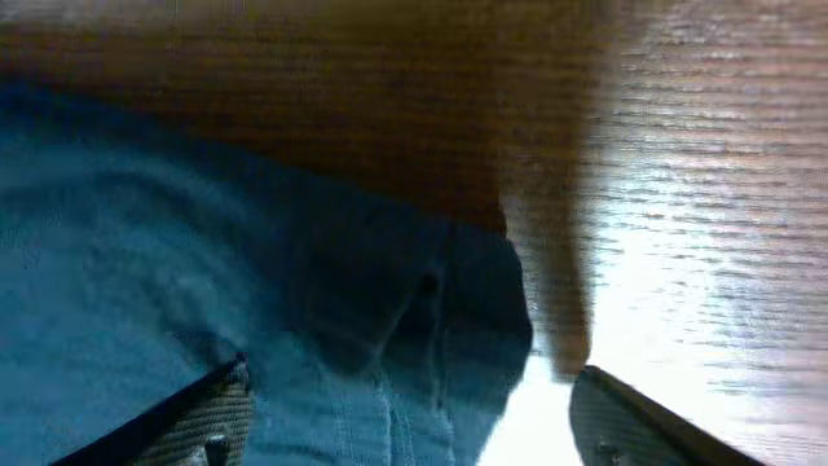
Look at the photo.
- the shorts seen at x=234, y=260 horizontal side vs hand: left
